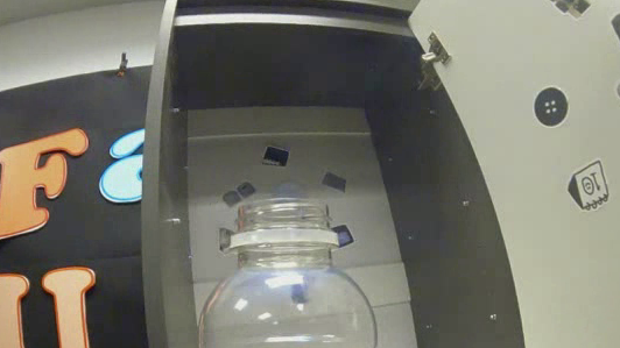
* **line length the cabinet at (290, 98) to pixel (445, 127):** 12.9 inches
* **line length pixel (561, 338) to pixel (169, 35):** 22.5 inches
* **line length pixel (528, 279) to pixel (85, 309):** 29.8 inches
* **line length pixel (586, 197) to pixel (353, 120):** 21.9 inches
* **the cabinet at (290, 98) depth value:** 28.2 inches
